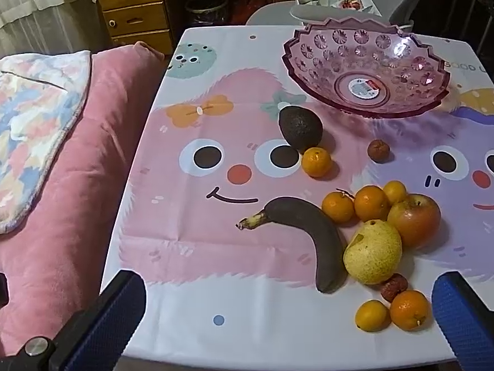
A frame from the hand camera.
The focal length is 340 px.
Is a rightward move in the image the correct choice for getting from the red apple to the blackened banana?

No.

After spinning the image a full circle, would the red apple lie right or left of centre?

Right.

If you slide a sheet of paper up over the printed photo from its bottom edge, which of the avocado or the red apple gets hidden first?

The red apple.

